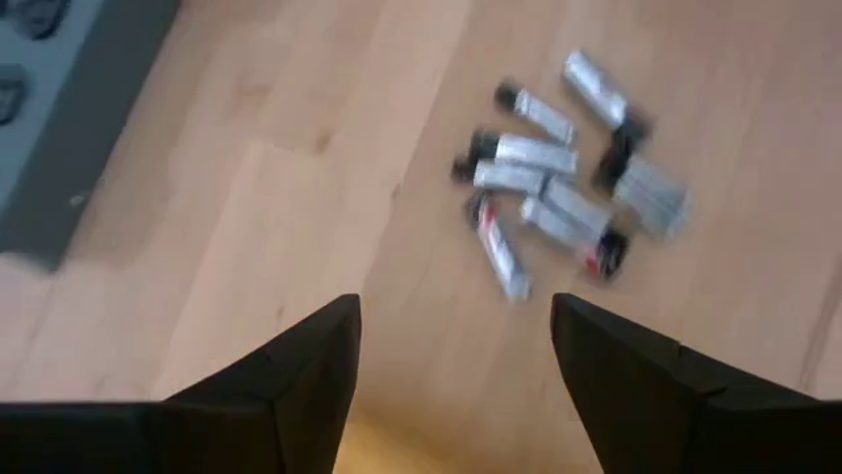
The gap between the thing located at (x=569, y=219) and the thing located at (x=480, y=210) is 0.9 cm.
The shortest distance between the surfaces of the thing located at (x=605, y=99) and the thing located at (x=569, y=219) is 3.2 cm.
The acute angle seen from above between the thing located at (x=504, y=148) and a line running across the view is 13°.
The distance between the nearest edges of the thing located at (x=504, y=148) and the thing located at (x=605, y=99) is 1.7 cm.
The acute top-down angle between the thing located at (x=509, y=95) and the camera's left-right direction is 41°.
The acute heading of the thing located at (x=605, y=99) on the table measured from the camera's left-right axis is 56°.
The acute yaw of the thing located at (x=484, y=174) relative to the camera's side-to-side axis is 15°.
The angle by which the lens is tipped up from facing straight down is 14°.
